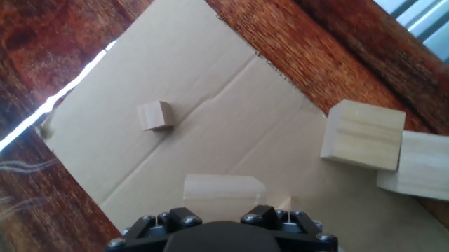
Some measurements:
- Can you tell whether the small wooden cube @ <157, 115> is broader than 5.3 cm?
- no
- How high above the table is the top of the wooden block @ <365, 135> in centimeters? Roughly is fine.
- 7 cm
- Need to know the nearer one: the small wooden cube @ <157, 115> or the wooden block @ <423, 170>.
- the wooden block
